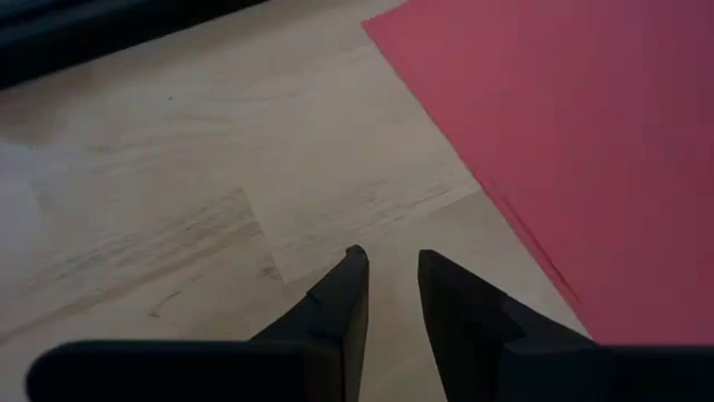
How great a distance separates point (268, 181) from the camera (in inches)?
5.86

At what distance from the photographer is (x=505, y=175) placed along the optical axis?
157 mm

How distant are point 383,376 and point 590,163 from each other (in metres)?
0.129

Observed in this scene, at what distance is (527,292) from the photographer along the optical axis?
0.469ft

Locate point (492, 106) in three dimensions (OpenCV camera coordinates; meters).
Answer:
(0.061, -0.045, 0.167)

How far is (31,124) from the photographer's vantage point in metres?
0.149

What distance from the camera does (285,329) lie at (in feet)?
0.198

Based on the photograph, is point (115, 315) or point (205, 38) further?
point (205, 38)

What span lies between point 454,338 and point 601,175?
13.2cm

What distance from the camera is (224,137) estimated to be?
0.153 m

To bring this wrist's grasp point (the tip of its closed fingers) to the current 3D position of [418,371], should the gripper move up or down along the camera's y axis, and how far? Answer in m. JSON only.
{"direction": "down", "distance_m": 0.042}

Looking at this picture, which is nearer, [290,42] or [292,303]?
[292,303]

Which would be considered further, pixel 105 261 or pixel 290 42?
pixel 290 42

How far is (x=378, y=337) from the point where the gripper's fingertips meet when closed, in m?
0.039

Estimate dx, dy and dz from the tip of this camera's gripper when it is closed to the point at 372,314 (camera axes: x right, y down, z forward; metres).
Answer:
(-0.006, 0.022, 0.027)

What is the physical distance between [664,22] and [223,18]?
22.6 cm

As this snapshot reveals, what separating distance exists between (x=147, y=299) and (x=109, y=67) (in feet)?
0.344

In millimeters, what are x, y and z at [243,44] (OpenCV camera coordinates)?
(-54, -75, 167)

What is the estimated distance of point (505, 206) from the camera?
0.153 m

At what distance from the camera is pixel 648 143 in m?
0.167

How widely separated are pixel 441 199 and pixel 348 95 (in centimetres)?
6.2

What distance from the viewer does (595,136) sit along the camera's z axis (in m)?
0.166

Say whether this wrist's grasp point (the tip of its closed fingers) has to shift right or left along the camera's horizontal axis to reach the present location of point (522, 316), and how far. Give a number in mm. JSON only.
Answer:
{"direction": "right", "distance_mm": 20}

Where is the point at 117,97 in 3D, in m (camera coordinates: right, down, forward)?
(-0.105, -0.046, 0.155)

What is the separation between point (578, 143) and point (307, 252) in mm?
131
